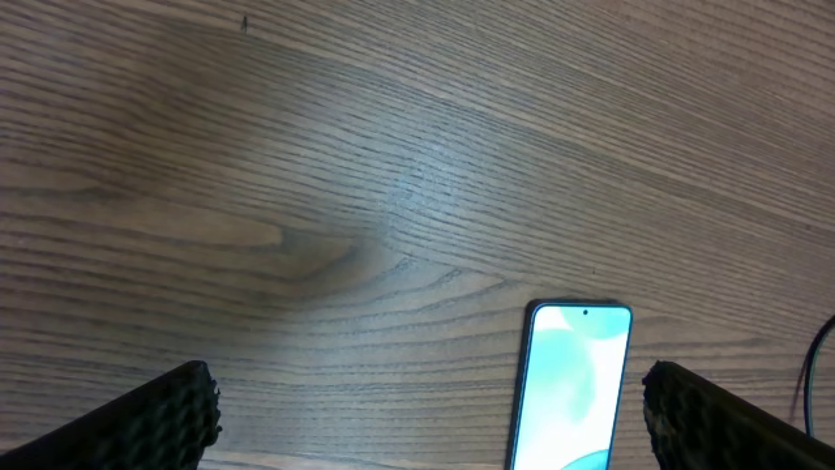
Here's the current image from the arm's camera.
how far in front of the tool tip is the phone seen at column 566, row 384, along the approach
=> 12.8 cm.
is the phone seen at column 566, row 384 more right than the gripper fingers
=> Yep.
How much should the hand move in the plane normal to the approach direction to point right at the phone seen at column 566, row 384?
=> 9.5 cm to the right, 13.0 cm down.
